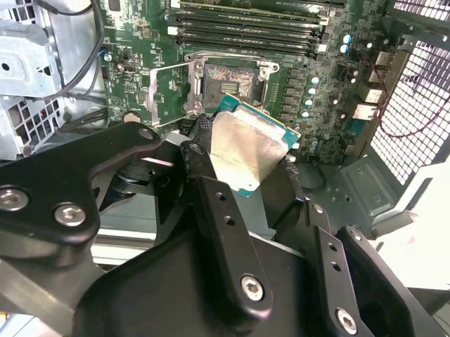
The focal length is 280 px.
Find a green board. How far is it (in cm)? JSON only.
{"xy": [139, 45], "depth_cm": 29.2}
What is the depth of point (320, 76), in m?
0.306
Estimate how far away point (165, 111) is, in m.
0.335
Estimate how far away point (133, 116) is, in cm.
33.4
